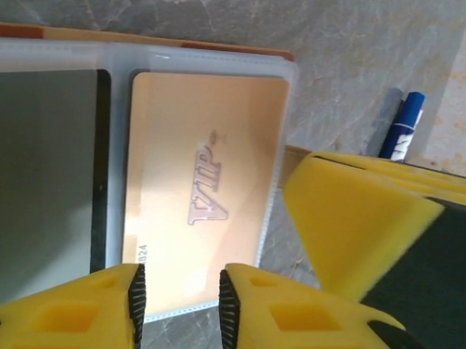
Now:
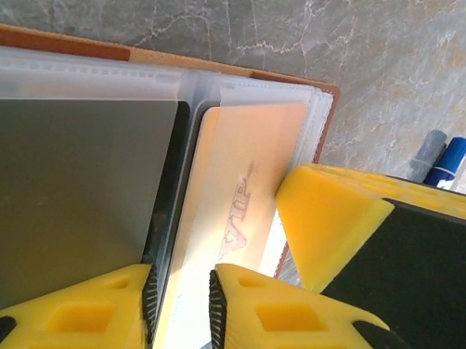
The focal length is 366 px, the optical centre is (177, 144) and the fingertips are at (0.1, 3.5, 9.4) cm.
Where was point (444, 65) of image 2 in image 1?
[379, 18]
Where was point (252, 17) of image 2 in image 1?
out of view
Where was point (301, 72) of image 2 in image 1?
[205, 24]
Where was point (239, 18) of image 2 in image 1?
out of view
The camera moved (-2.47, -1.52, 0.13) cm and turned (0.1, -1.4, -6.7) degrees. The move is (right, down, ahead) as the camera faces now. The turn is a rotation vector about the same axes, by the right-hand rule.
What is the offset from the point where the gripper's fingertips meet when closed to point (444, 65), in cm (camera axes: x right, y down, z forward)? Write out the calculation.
In image 1: (379, 18)
Lens distortion: small
With the camera's turn undone = (379, 18) rotated by (-0.1, 1.4, 6.7) degrees = (404, 42)
Shift in x = 404 - 444 = -40 px
Pixels from centre = 404 - 177 = 227 px
Depth = (focal length × move right - pixels from centre × move ahead) / shift = (366 × (-2.47) - 227 × 0.13) / (-40) = (-904.02 - 29.51) / (-40) = -933.53 / (-40) = 23.3 cm
Right of the camera ≈ 17.2 cm
Down from the camera ≈ -5.1 cm
From the fingertips = (right, down, depth) - fingertips = (17.2, -5.1, 23.3) - (0.1, 3.5, 9.4) = (17.1, -8.6, 13.9) cm
Would the fingertips close on that exact spot? no
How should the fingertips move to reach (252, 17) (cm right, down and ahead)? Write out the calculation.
In image 1: out of view, so can't triangulate
Depth ≈ 9.8 cm
Right of the camera = (x - centre x) × depth / focal length = (252 - 177) × 9.8 / 366 = 2.0 cm
Down from the camera = (y - centre y) × depth / focal length = (17 - 144) × 9.8 / 366 = -3.4 cm
From the fingertips = (right, down, depth) - fingertips = (2.0, -3.4, 9.8) - (0.1, 3.5, 9.4) = (1.9, -6.9, 0.4) cm
Would the fingertips close on that exact spot? no
